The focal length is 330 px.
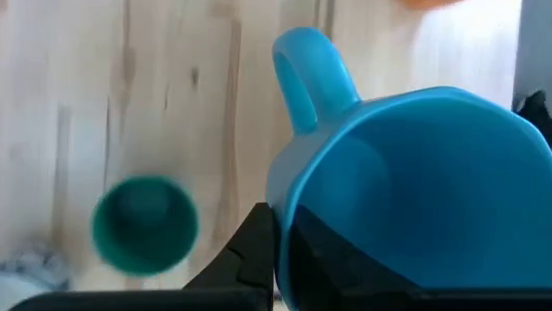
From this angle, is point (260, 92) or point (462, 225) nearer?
point (462, 225)

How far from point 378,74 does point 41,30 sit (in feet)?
0.998

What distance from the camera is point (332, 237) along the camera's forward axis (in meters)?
0.082

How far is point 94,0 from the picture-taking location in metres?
0.315

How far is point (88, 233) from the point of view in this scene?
32.1cm

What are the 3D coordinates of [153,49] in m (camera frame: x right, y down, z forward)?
(-0.126, -0.108, 0.338)

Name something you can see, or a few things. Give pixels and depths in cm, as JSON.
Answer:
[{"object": "handle", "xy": [311, 72], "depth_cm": 11.6}]

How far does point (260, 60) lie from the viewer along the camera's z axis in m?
0.384

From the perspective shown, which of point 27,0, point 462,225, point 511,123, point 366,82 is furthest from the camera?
point 27,0

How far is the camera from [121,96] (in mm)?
328

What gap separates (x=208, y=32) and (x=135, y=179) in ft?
0.630

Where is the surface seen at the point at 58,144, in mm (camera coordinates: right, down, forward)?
(-209, -10, 307)

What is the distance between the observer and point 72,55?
0.309 metres

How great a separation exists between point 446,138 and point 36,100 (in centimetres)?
33.7

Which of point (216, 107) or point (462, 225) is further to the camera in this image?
point (216, 107)

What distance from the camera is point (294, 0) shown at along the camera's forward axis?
396 mm

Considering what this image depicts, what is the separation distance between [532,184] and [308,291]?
0.090m

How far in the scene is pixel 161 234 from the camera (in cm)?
29.8
